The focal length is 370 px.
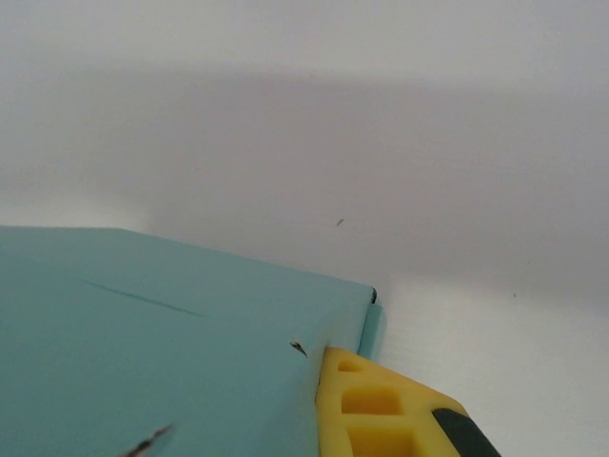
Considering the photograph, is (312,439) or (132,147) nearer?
(312,439)

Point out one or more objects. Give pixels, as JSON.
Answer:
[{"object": "box", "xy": [162, 352]}]

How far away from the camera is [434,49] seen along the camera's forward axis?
228 mm

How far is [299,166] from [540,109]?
0.463 ft

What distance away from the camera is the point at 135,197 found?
0.780 feet

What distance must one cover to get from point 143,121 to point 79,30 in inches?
4.12

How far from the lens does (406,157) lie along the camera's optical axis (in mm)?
214

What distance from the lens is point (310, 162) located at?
0.223 metres

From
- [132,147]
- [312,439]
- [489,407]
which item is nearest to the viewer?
[312,439]

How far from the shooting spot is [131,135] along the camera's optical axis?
9.83 inches

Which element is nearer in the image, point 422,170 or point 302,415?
point 302,415

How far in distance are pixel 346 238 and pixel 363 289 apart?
0.101ft

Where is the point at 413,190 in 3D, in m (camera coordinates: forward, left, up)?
(0.209, -0.060, 0.021)

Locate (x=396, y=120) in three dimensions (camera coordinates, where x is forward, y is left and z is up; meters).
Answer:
(0.221, -0.053, 0.064)

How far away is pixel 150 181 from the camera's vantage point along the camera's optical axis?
0.239 meters

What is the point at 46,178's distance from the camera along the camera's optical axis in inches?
9.97

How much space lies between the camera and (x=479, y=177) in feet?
0.672

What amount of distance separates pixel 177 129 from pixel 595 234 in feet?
0.818
